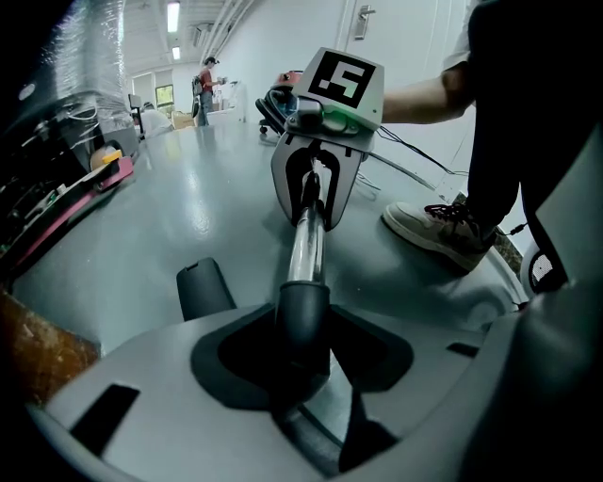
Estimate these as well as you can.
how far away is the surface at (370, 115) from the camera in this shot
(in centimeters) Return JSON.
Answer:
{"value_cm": 10.0}
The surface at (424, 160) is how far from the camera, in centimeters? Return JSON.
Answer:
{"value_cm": 63.4}
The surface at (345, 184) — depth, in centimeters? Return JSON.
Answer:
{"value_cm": 14.8}
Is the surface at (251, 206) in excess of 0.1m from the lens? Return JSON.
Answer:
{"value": true}
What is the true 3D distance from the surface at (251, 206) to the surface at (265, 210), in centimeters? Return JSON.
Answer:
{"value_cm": 2.9}
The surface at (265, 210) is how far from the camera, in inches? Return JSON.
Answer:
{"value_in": 9.7}
